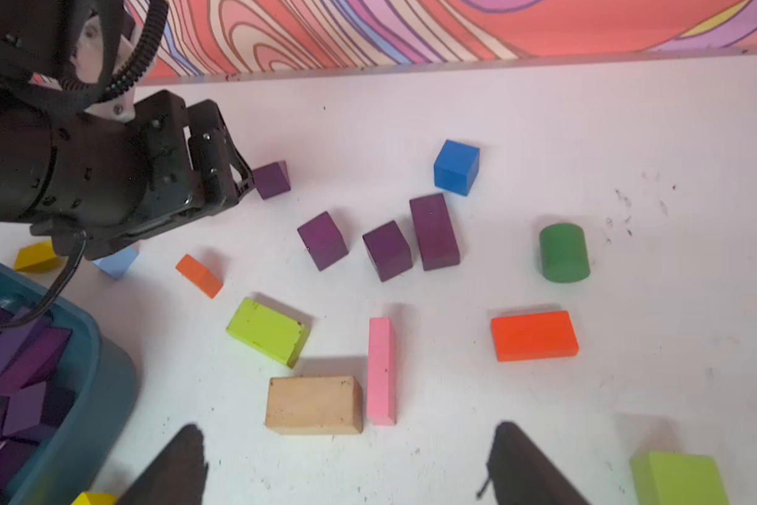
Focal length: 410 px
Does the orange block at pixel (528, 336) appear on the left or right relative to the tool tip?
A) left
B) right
B)
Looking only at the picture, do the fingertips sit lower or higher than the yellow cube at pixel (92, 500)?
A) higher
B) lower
A)
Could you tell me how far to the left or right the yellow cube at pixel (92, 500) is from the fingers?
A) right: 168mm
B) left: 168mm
B)
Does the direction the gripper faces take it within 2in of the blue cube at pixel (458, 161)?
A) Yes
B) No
B)
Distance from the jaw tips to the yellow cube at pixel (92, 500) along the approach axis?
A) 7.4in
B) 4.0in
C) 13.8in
B)
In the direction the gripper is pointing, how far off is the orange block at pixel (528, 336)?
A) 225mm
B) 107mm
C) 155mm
C)
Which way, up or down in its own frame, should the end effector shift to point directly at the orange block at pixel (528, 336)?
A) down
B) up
A)
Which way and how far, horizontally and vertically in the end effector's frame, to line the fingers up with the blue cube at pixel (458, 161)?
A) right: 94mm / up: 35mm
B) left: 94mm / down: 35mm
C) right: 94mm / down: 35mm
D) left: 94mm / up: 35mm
C)
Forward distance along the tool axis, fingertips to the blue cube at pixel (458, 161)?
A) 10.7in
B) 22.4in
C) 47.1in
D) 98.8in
A)
